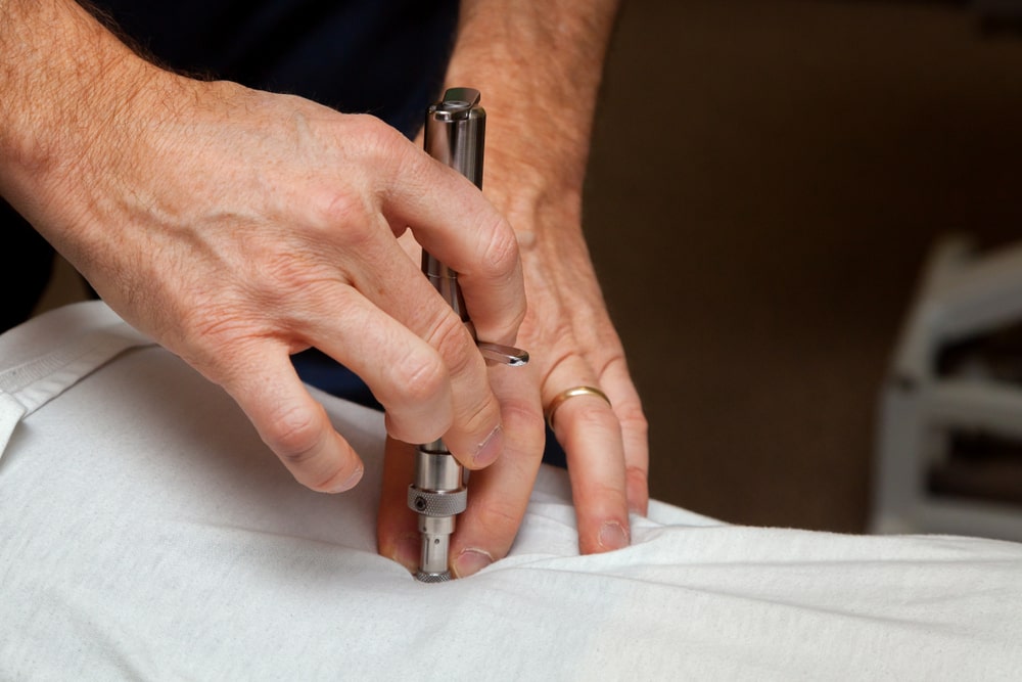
(1) If I drew a straight line from the metal integrator tool at pixel [436, 460] to the spot at pixel [970, 579], how long would it be? Answer in millimetres. No need to be exact.
Solution: I get 195 mm.
(2) Length of the straight line joining the spot at pixel [223, 575] and the spot at pixel [270, 156]? Answer in millimetres. No need to be exact.
Solution: They're about 144 mm apart.
(3) 1500 mm — is the spot at pixel [270, 156] closer than that to the camera?
Solution: yes
(4) From this vantage point, how far off is the metal integrator tool at pixel [436, 460]? Answer in millimetres. No need to be exact.
Solution: Estimated at 646 mm.
(5) Tell me the distance from the viewpoint to the spot at pixel [223, 575]. Answer in millimetres. No need to be exact.
Solution: Approximately 603 mm.
(6) Report the depth value at the spot at pixel [970, 579]. Answer in millimetres. No need to be exact.
Solution: Looks like 620 mm.
